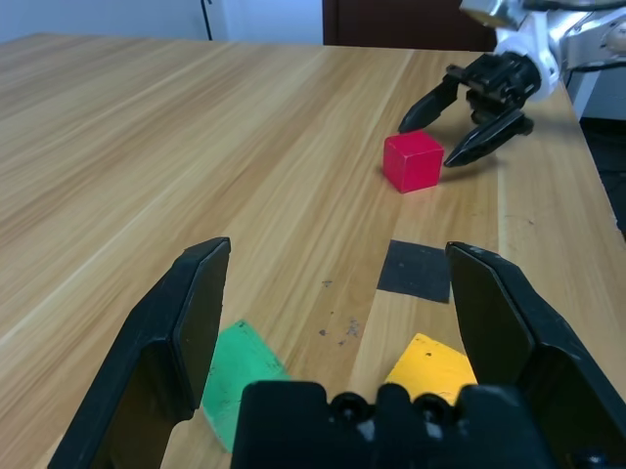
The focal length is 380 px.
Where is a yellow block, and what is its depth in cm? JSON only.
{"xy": [428, 366], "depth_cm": 18.2}
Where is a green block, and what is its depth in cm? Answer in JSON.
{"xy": [242, 362], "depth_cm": 18.8}
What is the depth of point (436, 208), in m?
0.341
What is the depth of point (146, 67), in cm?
73.9
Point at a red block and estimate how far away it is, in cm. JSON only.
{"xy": [414, 156], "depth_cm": 33.8}
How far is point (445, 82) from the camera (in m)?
0.403
